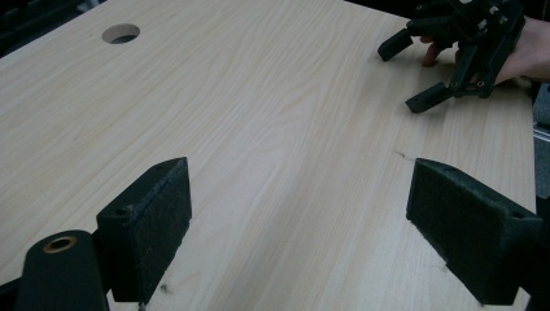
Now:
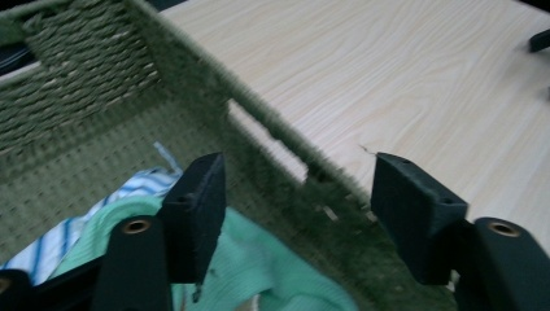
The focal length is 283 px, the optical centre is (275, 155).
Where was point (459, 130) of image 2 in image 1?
[321, 180]
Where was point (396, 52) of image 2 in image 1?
[241, 94]
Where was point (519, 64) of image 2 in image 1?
[373, 77]
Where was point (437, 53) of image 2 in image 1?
[289, 84]
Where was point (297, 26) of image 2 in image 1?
[118, 87]
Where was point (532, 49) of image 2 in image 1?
[384, 58]
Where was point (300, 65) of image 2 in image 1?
[120, 143]
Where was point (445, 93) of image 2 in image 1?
[301, 135]
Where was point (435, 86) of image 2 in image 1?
[288, 127]
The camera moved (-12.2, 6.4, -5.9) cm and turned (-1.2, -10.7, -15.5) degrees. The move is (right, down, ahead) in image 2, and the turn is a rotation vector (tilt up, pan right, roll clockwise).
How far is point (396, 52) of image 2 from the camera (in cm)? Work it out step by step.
Match in image 1: (241, 94)
Lens distortion: small
Corrected for the turn = (241, 94) rotated by (1.2, 10.7, 15.5) degrees = (312, 88)
Shift in x = 312 - 396 = -84 px
Pixels from centre = 312 - 275 = 37 px
Depth = (focal length * move right - pixels from centre * move ahead) / shift = (283 * (-12.2) - 37 * (-5.9)) / (-84) = (-3452.6 - (-218.3)) / (-84) = -3234.3 / (-84) = 38.5 cm
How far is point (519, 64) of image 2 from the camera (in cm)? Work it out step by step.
Match in image 1: (373, 77)
Lens distortion: small
Corrected for the turn = (373, 77) rotated by (1.2, 10.7, 15.5) degrees = (458, 102)
Shift in x = 458 - 519 = -61 px
Pixels from centre = 458 - 275 = 183 px
Depth = (focal length * move right - pixels from centre * move ahead) / shift = (283 * (-12.2) - 183 * (-5.9)) / (-61) = (-3452.6 - (-1079.7)) / (-61) = -2372.9 / (-61) = 38.9 cm
